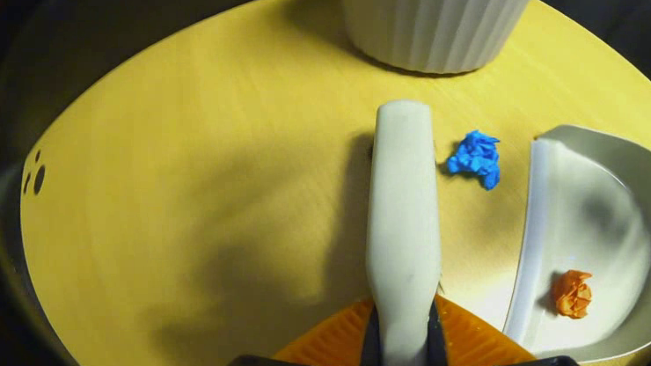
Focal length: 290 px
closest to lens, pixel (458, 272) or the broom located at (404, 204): the broom located at (404, 204)
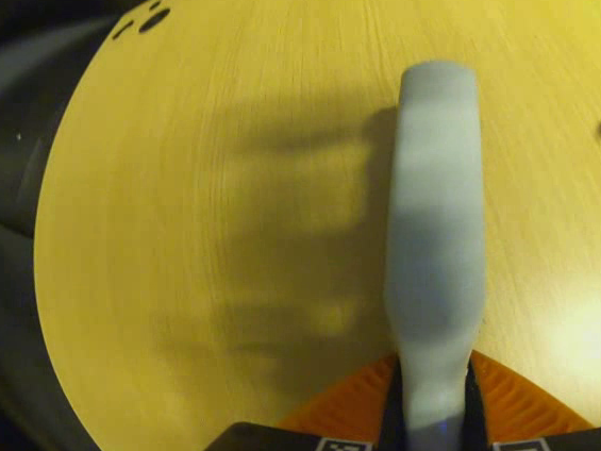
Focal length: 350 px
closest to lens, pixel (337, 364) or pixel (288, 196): pixel (337, 364)
